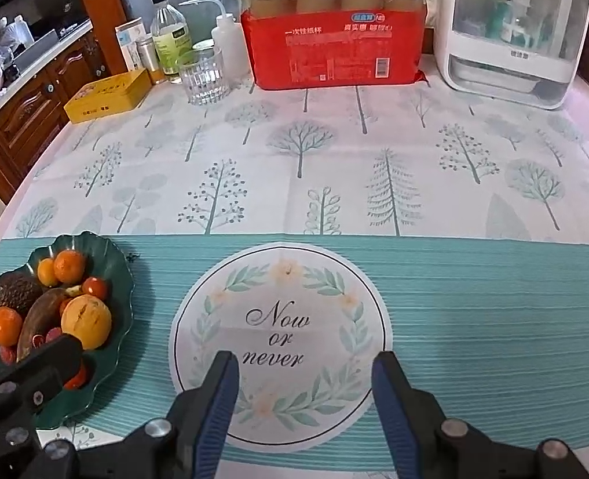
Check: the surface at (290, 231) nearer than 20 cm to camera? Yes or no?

no

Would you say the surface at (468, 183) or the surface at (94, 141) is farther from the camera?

the surface at (94, 141)

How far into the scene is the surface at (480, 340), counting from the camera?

27.9 cm

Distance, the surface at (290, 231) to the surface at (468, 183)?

22.9 cm

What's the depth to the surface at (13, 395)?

7.6 cm

